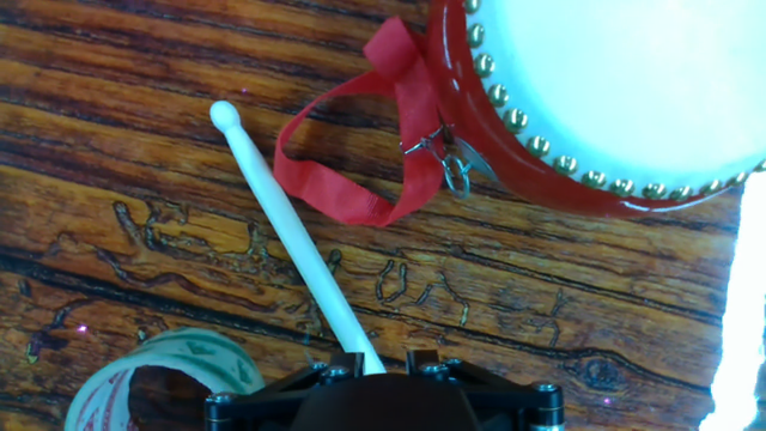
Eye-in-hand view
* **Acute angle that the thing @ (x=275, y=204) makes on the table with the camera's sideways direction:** 61°
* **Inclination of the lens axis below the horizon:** 88°
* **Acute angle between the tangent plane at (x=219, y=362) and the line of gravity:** 1°
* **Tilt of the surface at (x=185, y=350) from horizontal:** 89°
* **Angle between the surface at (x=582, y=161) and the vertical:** 61°
